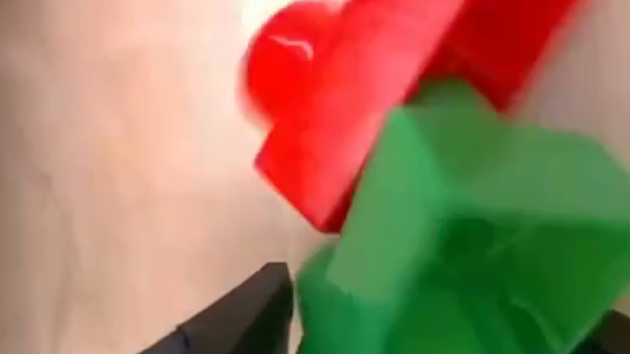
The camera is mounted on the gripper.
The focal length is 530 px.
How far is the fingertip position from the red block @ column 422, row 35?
~0.055 metres
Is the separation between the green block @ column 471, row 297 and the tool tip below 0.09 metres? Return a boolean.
true
